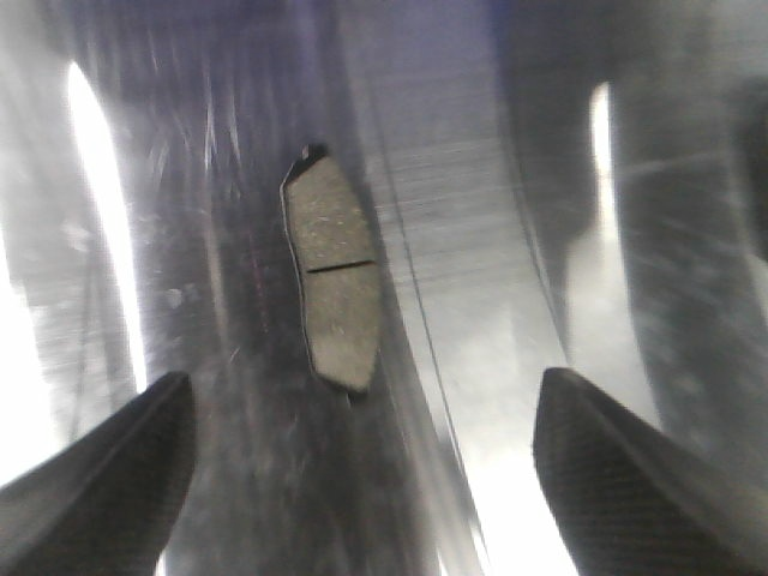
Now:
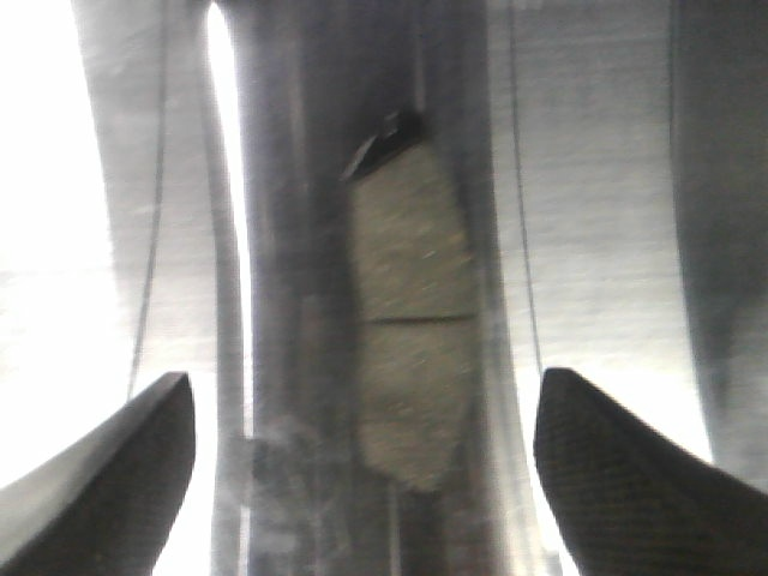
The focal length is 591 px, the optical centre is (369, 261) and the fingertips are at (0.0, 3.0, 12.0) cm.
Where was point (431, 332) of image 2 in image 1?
[348, 274]
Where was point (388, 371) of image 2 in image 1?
[323, 304]
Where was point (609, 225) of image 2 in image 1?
[457, 201]
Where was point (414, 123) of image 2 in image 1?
[319, 149]
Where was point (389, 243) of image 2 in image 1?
[314, 218]
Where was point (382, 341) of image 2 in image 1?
[317, 283]
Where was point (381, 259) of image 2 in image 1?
[310, 229]
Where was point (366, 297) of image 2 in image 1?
[304, 254]
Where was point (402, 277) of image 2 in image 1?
[325, 239]
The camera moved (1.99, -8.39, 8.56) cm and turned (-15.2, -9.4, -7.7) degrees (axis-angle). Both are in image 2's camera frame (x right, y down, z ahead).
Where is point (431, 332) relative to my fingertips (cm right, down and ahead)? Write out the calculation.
Same point in image 1: (348, 274)
Lens distortion: small
Without the rotation = (348, 274) rotated by (15.2, 9.4, 7.7) degrees = (456, 118)
Disparity in y = 118 - 332 = -214 px
Pixels from centre = 118 - 261 = -143 px
Depth = (focal length * move down - pixels from centre * move ahead) / disparity = (591 * (-8.39) - (-143) * 8.56) / (-214) = (-4958.49 - (-1224.08)) / (-214) = -3734.41 / (-214) = 17.5 cm
Right of the camera = (x - centre x) * depth / focal length = (431 - 369) * 17.5 / 591 = 1.8 cm
Down from the camera = (y - centre y) * depth / focal length = (332 - 261) * 17.5 / 591 = 2.1 cm
From the fingertips = (right, down, depth) - fingertips = (1.8, 2.1, 17.5) - (0.0, 3.0, 12.0) = (1.8, -0.9, 5.5) cm
Is that point where the fingertips would close? no
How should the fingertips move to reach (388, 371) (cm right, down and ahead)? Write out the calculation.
Same point in image 1: (323, 304)
Lens distortion: small
Without the rotation = (323, 304) rotated by (15.2, 9.4, 7.7) degrees = (426, 146)
Disparity in y = 146 - 371 = -225 px
Pixels from centre = 146 - 261 = -115 px
Depth = (focal length * move down - pixels from centre * move ahead) / disparity = (591 * (-8.39) - (-115) * 8.56) / (-225) = (-4958.49 - (-984.4)) / (-225) = -3974.09 / (-225) = 17.7 cm
Right of the camera = (x - centre x) * depth / focal length = (388 - 369) * 17.7 / 591 = 0.6 cm
Down from the camera = (y - centre y) * depth / focal length = (371 - 261) * 17.7 / 591 = 3.3 cm
From the fingertips = (right, down, depth) - fingertips = (0.6, 3.3, 17.7) - (0.0, 3.0, 12.0) = (0.6, 0.3, 5.7) cm
Is that point where the fingertips would close? no
